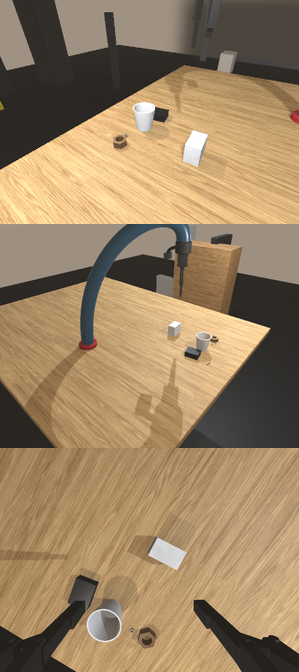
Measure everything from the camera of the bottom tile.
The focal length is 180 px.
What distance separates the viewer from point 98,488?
386mm

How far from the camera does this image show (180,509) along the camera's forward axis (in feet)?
1.318

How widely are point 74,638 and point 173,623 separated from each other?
25.3 centimetres

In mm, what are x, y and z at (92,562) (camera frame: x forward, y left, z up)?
(416, 137, -6)

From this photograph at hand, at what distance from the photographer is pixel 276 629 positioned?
0.460m

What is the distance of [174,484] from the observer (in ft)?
1.285

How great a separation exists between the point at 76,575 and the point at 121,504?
202 millimetres

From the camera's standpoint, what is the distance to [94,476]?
0.381 metres

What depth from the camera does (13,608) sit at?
1.409ft

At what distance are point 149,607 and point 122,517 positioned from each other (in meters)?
0.226

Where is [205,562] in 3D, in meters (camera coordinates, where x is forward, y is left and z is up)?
(0.426, -0.128, -0.005)

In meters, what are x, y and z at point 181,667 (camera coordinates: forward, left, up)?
(0.471, -0.079, -0.267)

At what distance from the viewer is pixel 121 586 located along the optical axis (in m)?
0.429

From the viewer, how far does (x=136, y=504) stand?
0.396 m

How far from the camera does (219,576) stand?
0.433 metres
